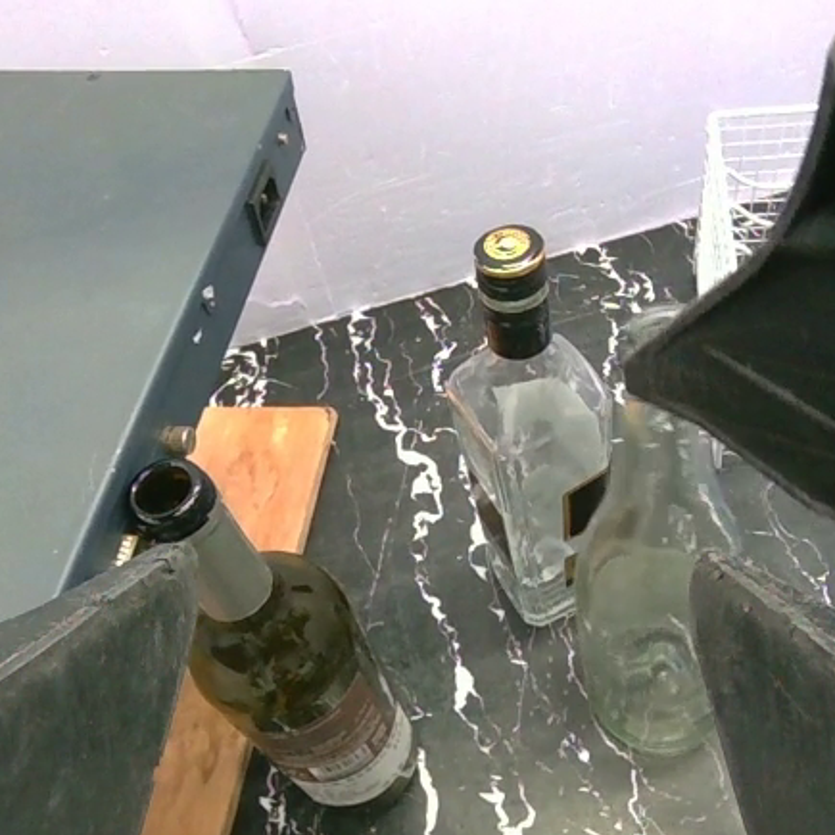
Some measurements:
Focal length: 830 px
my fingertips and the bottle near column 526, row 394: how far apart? 23.5 cm
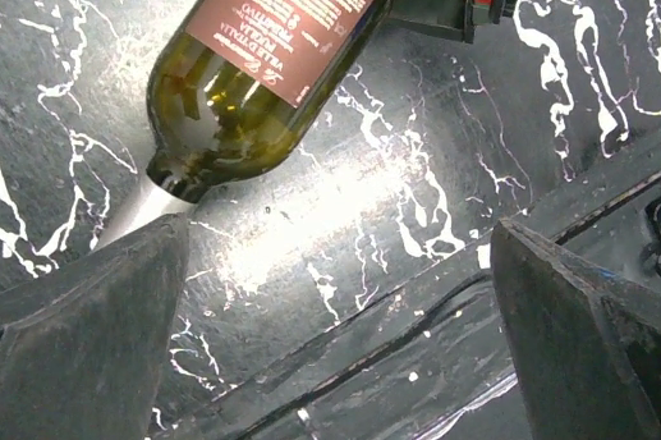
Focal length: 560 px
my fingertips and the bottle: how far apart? 9.5 cm
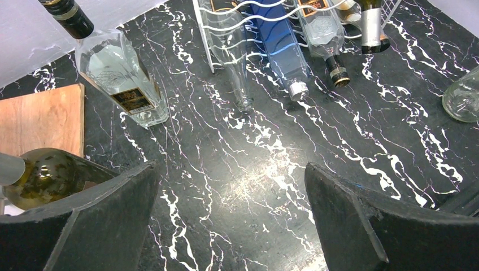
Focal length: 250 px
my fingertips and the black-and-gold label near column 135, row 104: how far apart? 31.1 cm
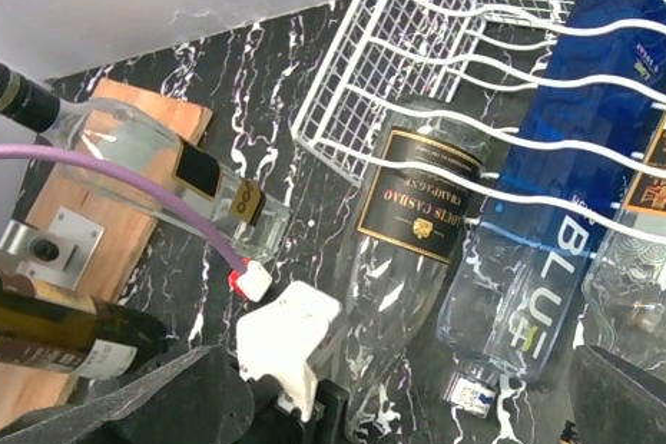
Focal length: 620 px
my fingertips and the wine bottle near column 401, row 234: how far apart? 29.7 cm
